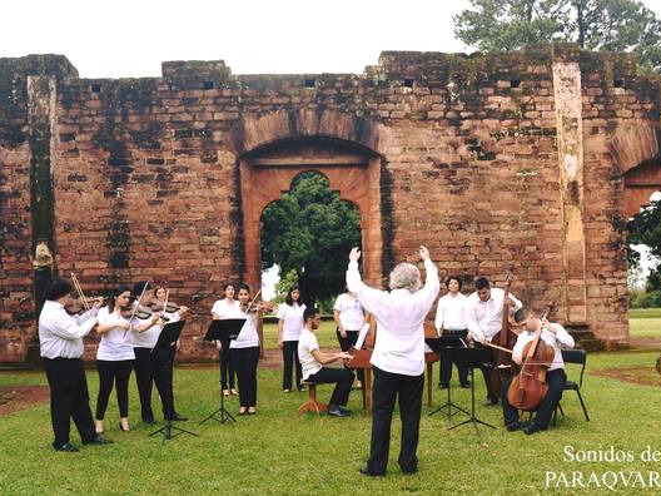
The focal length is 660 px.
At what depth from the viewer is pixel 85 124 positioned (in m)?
13.9

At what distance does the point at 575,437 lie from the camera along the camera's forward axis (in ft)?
22.2

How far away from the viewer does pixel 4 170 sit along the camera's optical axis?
1375 centimetres

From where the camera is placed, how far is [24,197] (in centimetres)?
1371

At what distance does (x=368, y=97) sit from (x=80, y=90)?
6118mm

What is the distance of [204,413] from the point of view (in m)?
8.34

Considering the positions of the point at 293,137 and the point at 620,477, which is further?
the point at 293,137

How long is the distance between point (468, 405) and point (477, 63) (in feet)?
28.3

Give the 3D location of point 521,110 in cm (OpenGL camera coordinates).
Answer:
(414, 298, -1454)

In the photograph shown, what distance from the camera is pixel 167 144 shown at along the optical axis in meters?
14.0

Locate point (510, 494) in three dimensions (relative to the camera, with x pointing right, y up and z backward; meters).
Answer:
(1.36, -1.87, -5.09)

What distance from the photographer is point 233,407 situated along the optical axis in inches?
346

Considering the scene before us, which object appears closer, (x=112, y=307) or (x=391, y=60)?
(x=112, y=307)

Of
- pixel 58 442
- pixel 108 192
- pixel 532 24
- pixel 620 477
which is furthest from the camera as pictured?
pixel 532 24

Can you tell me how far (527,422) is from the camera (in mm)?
7203

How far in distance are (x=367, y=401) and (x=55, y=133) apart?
9.42 metres

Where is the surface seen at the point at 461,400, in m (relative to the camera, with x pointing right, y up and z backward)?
(1.74, -2.03, -8.91)

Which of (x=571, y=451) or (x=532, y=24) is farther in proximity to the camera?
(x=532, y=24)

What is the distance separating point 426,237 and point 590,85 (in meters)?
5.00

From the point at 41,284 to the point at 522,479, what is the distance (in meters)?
11.0

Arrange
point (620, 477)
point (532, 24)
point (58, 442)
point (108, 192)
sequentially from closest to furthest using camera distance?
point (620, 477)
point (58, 442)
point (108, 192)
point (532, 24)

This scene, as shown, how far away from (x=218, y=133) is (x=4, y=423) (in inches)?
304

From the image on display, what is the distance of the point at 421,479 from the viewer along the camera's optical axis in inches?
215
